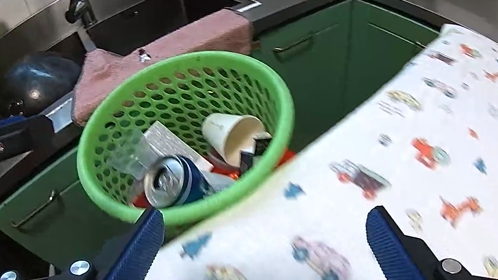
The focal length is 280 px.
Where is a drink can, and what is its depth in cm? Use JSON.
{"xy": [172, 181], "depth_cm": 25.8}
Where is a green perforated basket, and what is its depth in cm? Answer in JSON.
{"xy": [182, 60], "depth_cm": 40.3}
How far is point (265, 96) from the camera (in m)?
0.370
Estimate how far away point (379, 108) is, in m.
0.314
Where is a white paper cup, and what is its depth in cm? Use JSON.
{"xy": [231, 134], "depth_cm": 38.2}
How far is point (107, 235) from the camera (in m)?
0.544
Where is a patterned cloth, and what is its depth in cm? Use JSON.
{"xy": [470, 166], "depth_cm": 24.2}
